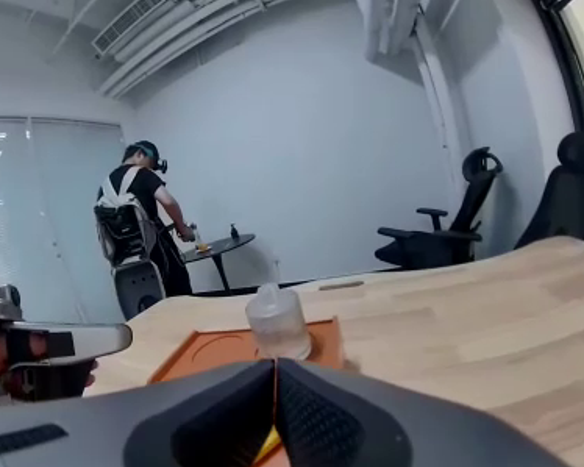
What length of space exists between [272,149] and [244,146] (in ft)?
0.948

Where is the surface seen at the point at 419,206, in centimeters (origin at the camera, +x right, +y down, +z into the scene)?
(109.2, -23.2, 190.7)

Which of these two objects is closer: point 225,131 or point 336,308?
point 336,308

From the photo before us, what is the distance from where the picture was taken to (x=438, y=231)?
1.121m

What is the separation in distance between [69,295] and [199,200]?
5.166ft

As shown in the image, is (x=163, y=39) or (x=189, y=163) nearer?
(x=163, y=39)

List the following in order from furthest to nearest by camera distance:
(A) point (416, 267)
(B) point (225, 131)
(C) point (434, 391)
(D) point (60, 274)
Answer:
(B) point (225, 131), (D) point (60, 274), (A) point (416, 267), (C) point (434, 391)

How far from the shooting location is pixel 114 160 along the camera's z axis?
2115 millimetres

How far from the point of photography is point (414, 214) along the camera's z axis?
1.931m

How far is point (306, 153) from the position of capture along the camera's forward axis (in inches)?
81.11

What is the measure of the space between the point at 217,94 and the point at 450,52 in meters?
2.049

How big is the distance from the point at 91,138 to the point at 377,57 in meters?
2.828

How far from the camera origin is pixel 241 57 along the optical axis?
199.3 centimetres

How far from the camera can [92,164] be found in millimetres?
1872

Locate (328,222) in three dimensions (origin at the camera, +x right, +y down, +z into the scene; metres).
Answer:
(0.337, -0.101, 2.152)

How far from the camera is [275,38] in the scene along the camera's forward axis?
188.3cm

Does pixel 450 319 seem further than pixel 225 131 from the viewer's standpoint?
No

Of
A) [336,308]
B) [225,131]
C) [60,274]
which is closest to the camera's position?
[336,308]

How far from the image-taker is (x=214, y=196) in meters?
2.362

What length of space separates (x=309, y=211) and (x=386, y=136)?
36.74 inches

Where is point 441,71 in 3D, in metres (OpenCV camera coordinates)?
(0.980, -1.056, 1.243)

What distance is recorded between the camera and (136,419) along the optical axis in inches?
2.17

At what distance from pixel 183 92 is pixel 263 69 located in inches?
36.64
